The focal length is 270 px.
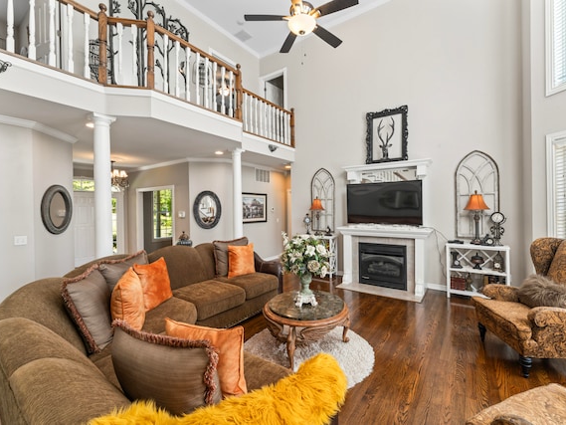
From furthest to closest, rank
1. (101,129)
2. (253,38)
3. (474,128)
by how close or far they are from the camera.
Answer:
(253,38) → (474,128) → (101,129)

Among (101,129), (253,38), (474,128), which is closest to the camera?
(101,129)

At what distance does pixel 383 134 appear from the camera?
489cm

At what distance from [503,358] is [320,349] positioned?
1692 millimetres

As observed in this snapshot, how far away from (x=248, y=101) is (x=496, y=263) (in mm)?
4958

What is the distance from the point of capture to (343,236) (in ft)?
16.5

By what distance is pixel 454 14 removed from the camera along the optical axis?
415 cm

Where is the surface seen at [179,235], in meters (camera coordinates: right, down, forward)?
(-2.36, 0.53, 6.26)

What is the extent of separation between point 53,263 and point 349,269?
4558 mm

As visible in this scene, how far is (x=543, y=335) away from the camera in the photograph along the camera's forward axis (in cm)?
202

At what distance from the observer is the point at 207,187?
244 inches

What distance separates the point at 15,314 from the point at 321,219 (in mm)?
4882

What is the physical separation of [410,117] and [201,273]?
4280 millimetres

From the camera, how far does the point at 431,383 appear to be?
2.07m

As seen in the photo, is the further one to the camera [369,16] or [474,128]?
[369,16]

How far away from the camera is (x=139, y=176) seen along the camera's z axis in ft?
23.7

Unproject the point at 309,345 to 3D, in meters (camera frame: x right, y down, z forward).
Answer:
(0.28, 1.35, 2.68)

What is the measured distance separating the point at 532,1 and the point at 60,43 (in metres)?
6.12

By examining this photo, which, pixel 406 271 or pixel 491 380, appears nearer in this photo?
pixel 491 380

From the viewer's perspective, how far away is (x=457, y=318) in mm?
3251

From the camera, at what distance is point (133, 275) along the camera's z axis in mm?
2266

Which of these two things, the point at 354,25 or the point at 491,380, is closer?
the point at 491,380

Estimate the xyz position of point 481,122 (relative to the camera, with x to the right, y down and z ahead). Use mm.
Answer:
(3088, -1387, 3953)
